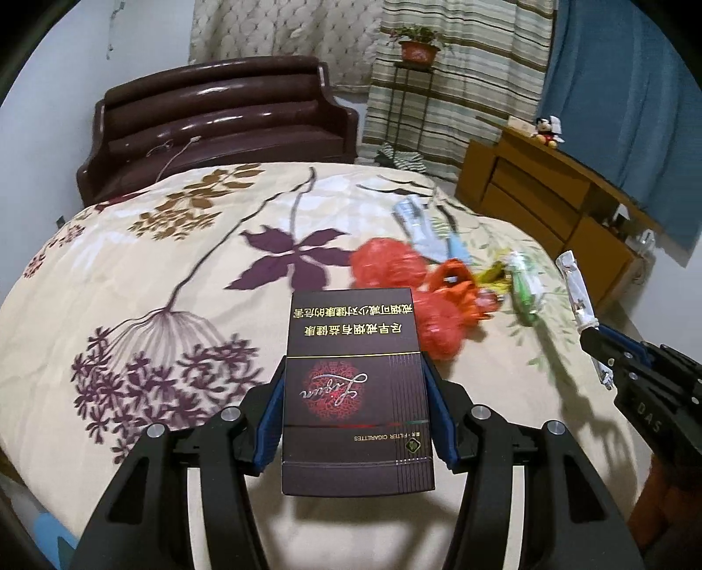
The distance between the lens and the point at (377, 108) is 74.2 inches.
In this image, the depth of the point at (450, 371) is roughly 6.8 inches.
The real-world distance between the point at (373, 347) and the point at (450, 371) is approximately 3.8 inches.
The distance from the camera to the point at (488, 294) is 7.4 inches.
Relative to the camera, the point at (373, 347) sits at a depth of 4.1 inches.
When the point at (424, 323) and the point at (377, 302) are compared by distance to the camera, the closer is the point at (377, 302).
